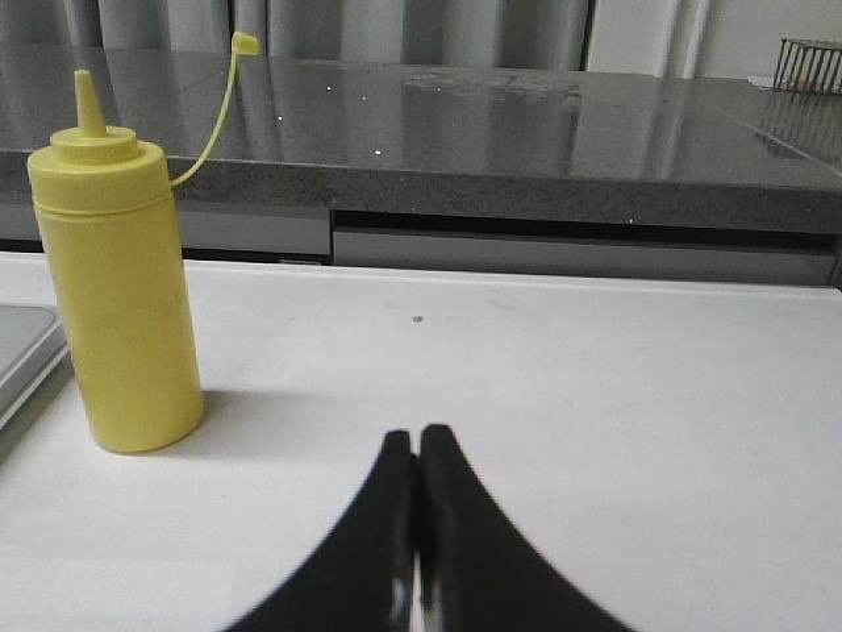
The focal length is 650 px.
camera range to the scale located at 33,345 ... 392 mm.
the bottle located at 103,200 horizontal side vs hand ... Left.
L/R of the scale located at 33,345 w.r.t. gripper ... Left.
the bottle located at 103,200 approach-axis distance ahead of gripper ... 192 mm.
